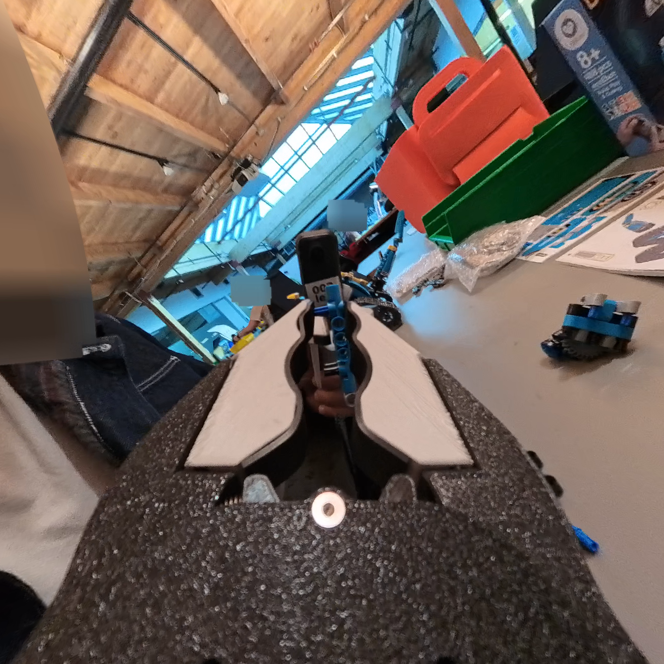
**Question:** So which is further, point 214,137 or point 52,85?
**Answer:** Point 214,137

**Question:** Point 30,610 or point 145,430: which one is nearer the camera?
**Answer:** Point 30,610

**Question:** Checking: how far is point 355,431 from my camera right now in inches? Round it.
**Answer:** 3 inches

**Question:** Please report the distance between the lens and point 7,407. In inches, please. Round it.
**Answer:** 9 inches

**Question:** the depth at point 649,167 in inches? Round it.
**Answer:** 14 inches

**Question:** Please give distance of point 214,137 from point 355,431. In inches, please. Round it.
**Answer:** 219 inches

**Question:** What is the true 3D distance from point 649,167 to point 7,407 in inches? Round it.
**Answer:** 28 inches

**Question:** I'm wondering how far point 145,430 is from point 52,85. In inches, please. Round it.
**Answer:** 145 inches

